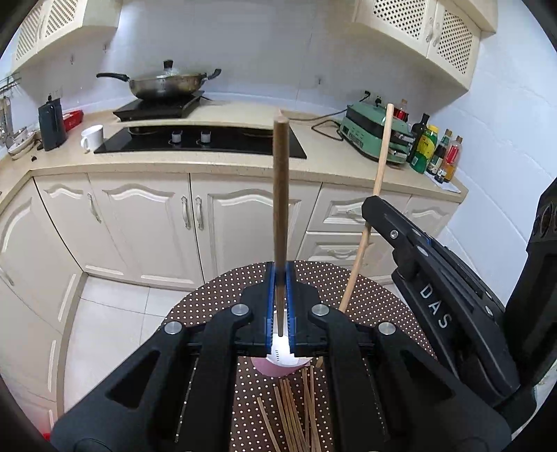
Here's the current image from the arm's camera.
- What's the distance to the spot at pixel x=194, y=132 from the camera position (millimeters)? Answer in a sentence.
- The spot at pixel x=194, y=132 lies at roughly 627 mm from the camera.
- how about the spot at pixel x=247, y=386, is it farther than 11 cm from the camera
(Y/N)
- Y.
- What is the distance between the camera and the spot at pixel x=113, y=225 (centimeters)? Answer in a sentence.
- From the viewpoint of this photo, the spot at pixel x=113, y=225 is 64.9 cm away.
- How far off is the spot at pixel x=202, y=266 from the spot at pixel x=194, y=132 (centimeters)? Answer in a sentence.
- A string stretched from the spot at pixel x=194, y=132 to the spot at pixel x=202, y=266 would measure 54.5 cm.
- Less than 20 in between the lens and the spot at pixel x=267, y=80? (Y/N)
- N.
